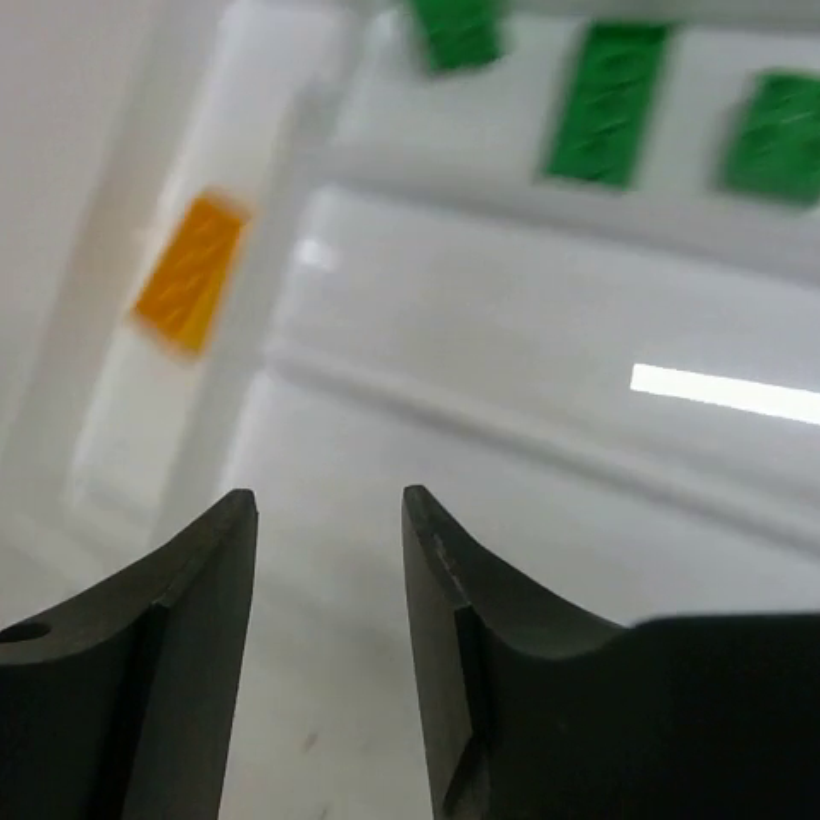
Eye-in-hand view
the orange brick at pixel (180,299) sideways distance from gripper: left: 6.6 cm
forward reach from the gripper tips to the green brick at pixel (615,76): 15.3 cm
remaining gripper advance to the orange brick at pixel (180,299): 13.9 cm
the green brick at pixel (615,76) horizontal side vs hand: right
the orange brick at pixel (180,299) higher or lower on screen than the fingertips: higher
